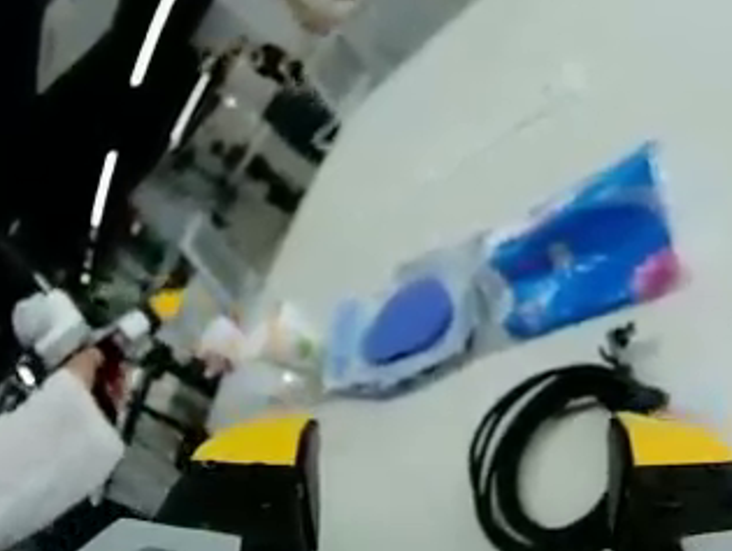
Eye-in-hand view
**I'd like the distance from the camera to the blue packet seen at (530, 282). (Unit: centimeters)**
About 30.3 centimeters.

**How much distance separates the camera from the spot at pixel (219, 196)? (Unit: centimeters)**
That's 478.4 centimeters.

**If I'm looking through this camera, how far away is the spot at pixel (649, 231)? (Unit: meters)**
Depth: 0.238 meters.

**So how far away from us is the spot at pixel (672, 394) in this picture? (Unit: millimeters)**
The depth is 192 millimeters.

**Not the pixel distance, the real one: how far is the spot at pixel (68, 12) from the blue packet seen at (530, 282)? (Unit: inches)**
I'd say 141.8 inches.

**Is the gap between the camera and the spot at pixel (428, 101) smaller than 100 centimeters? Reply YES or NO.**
YES

